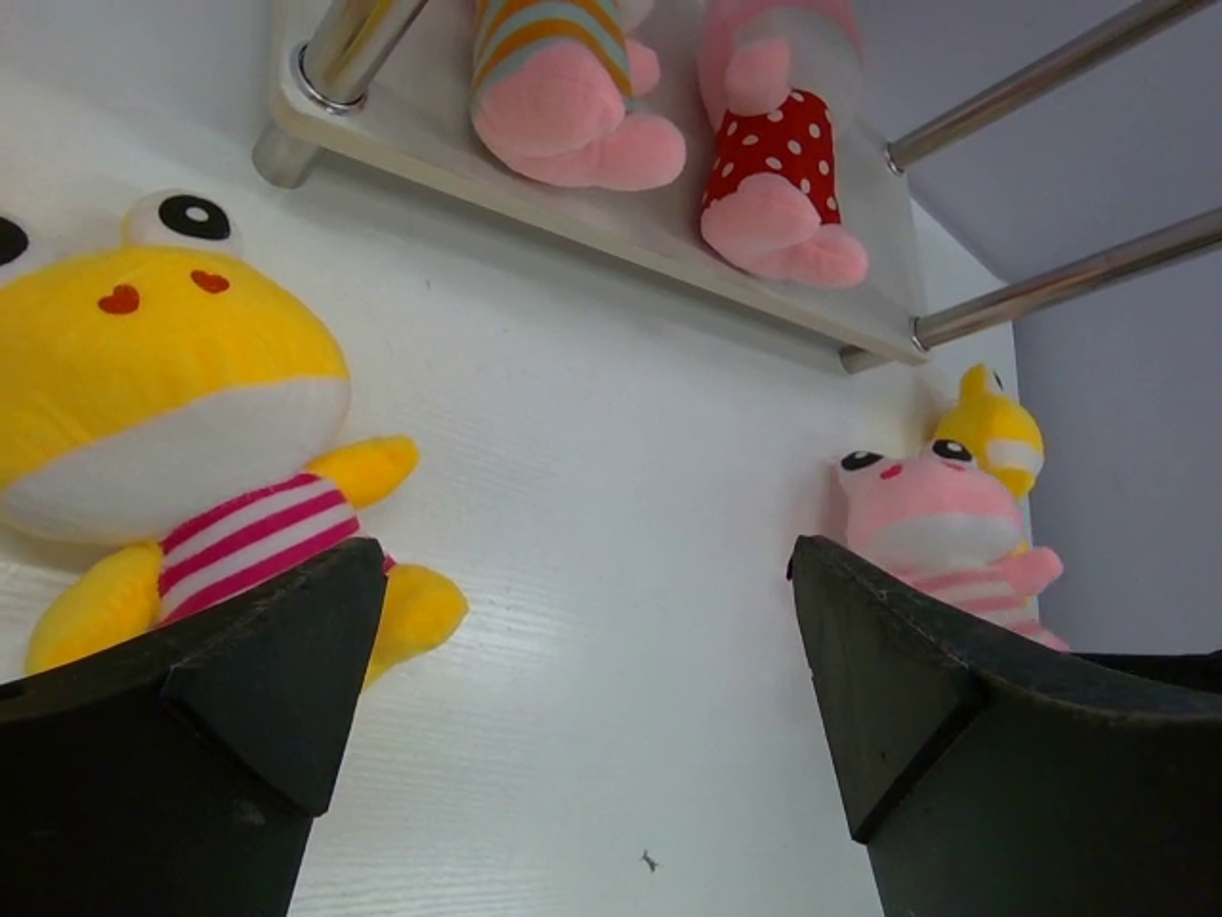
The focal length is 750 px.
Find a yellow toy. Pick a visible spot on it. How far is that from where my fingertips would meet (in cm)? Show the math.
Where the fingertips would meet: at (586, 550), depth ≈ 14.9 cm
Yellow toy: at (986, 421), depth ≈ 62.7 cm
Ahead = object depth − fingertip depth = 62.7 − 14.9 = 47.8 cm
Right of the fingertips ≈ 31.8 cm
Down from the fingertips ≈ -5.7 cm
Total distance = √(ahead² + right² + down²) = √(47.8² + 31.8² + (-5.7)²) = 57.7 cm
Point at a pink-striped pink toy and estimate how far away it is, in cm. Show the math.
Position in the image: (936, 520)
Edge pixels: (841, 467), (1058, 575)
Apparent size = √((1058 − 841)² + (575 − 467)²) = 242 px
Actual size ≈ 15.4 cm
Distance = focal length × actual size ÷ apparent size = 750 × 15.4 ÷ 242 = 47.7 cm
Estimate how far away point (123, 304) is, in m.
0.216
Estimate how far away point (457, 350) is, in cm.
38.1
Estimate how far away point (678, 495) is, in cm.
46.5
